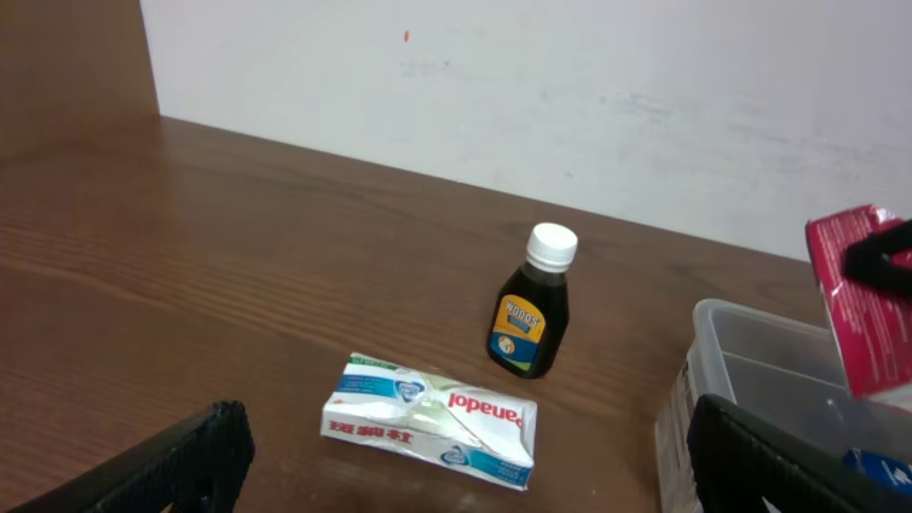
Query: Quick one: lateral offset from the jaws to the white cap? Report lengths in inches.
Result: Right: 2.2 inches.
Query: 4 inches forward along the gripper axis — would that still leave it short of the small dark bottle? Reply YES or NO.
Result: YES.
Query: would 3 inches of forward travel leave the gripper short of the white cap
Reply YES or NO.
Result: YES.
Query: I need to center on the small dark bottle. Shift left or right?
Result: Right.
